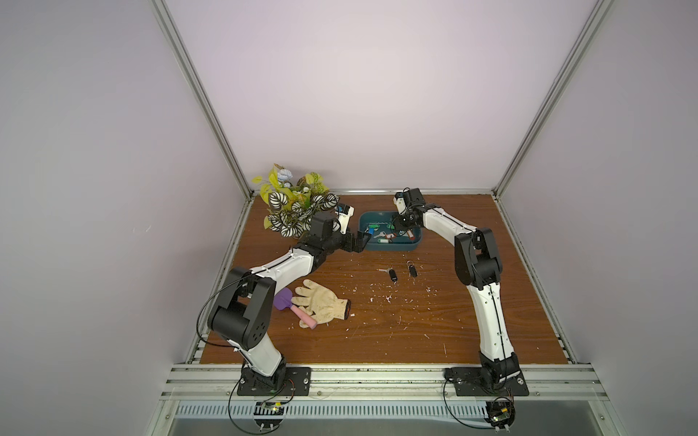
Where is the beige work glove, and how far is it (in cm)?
(313, 299), 90.0 cm
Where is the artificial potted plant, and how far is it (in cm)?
(296, 207), 87.6 cm
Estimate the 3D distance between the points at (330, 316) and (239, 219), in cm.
65.6
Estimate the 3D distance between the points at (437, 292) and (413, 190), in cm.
36.8
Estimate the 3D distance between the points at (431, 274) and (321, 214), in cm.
49.0
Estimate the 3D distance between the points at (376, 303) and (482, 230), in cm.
44.0
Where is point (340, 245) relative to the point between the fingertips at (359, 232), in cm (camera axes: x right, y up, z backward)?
-5.9, -3.2, 10.3
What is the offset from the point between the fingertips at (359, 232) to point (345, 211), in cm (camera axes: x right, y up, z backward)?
-4.3, 7.2, 10.0
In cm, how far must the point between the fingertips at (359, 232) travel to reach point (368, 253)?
14.6
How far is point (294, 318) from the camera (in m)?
0.863
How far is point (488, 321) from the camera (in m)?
0.644
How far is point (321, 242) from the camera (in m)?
0.727
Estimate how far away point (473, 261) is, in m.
0.626
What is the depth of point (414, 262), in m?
1.001
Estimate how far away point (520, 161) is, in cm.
109.5
